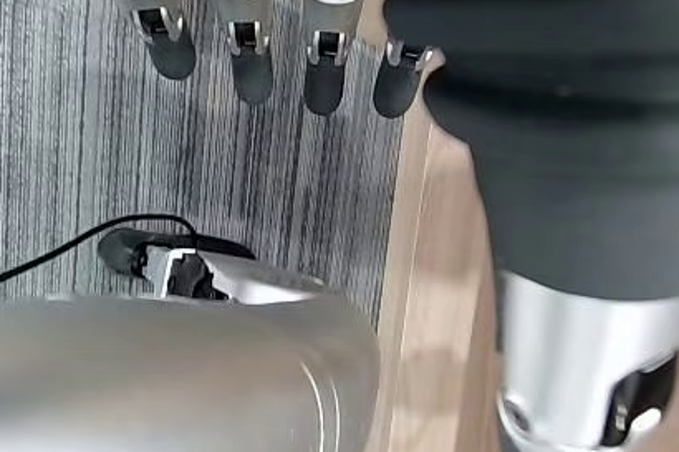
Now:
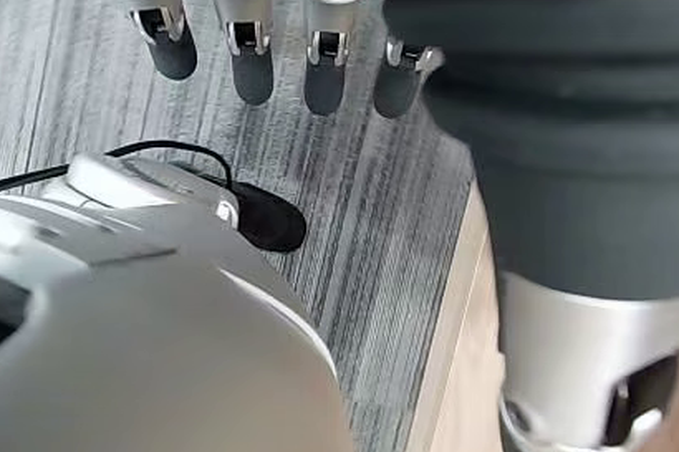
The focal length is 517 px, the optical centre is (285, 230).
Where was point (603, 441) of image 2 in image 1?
on the gripper
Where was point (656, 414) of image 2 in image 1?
on the gripper
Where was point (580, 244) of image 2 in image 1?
on the gripper
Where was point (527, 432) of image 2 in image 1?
on the gripper
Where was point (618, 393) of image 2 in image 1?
on the gripper
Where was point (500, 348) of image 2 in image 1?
on the gripper
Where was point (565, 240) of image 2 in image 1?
on the gripper
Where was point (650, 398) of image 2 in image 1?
on the gripper
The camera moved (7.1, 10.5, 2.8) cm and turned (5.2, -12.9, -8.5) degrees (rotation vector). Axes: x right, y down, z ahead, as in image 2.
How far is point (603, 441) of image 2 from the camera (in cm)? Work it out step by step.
Same point in image 1: it moves with the camera, so can't triangulate
Depth by eye ≈ 6.9 cm
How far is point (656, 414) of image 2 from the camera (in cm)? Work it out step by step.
Same point in image 1: it moves with the camera, so can't triangulate
Depth by eye ≈ 6.7 cm
